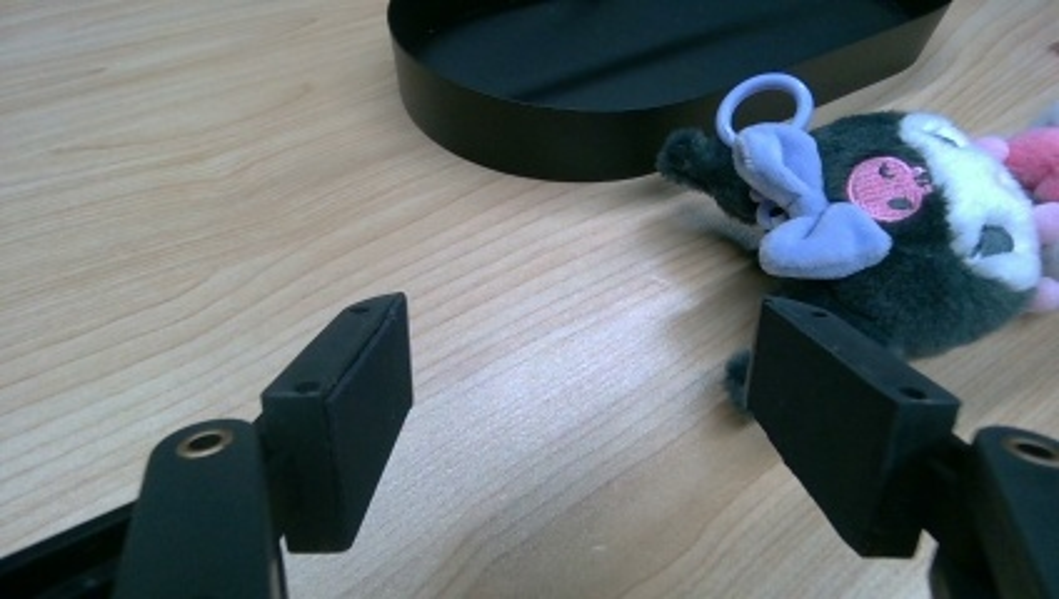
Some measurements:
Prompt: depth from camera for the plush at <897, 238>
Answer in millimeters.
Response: 132 mm, roughly.

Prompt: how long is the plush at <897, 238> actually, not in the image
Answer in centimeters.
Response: It measures roughly 9.7 cm.

